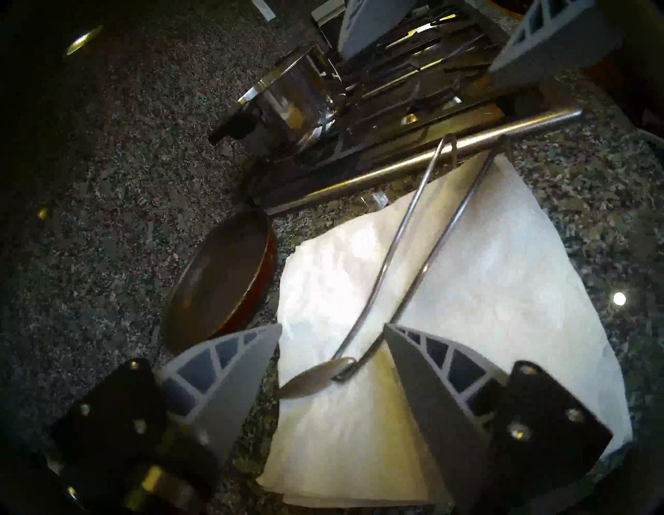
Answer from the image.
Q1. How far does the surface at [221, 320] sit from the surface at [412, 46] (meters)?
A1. About 0.596 m

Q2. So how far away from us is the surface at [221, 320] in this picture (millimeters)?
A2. About 296 mm

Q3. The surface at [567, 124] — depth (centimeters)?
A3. About 18.0 cm

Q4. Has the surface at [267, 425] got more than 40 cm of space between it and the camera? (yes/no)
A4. No

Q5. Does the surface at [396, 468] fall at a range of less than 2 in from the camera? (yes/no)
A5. No

